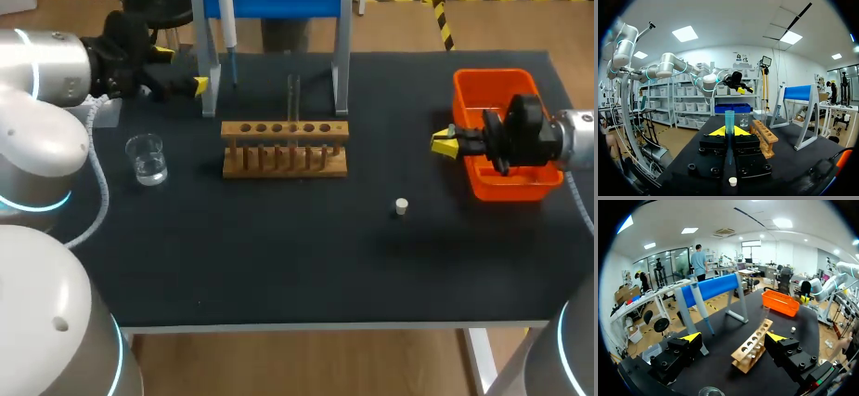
**Question:** What's the range from the camera to the pipette near (702,309), in inches?
**Answer:** 10.4

**Question:** What's the depth to the point at (788,260), in inches?
**Answer:** 146.4

**Question:** Depth comparison between the point at (721,331) and the point at (795,313): which is farther?
**Answer:** point at (795,313)

**Question:** Give me the depth of the point at (797,303). Measure in inches.
**Answer:** 21.2

**Question:** What depth does the camera see the point at (703,341) at, in inches?
**Answer:** 14.6

**Question:** Please tell me the depth of the point at (696,321) as seen from the camera. Measure in inches.
**Answer:** 63.9

**Question:** Tell me the distance from the viewpoint to the point at (706,363). Measure in inches.
**Answer:** 10.7

